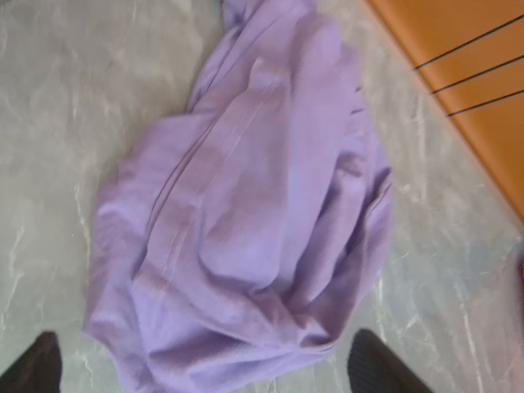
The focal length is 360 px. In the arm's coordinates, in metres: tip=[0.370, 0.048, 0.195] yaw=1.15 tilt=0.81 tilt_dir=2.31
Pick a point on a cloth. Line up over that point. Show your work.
Cloth: at (242, 188)
Spot straight below the gripper: (115, 294)
Offset right in the picture ~ 0.079 m
Offset up in the picture ~ 0.064 m
Picture right, in the arm's axes = (cos(yaw), sin(yaw)) = (cos(1.15), sin(1.15)) = (0.408, 0.913)
Picture up, in the arm's axes = (-sin(yaw), cos(yaw)) = (-0.913, 0.408)
Move = offset right * picture right + offset up * picture up = 0.079 * (0.408, 0.913) + 0.064 * (-0.913, 0.408) = (-0.026, 0.098) m
Goal = tip + move = (0.370, 0.048) + (-0.026, 0.098) = (0.344, 0.146) m
Distance to move = sqrt((-0.026)**2 + 0.098**2) = 0.101 m
Lined up before moving (within 0.02 m)? 0.101 >= 0.02, so no
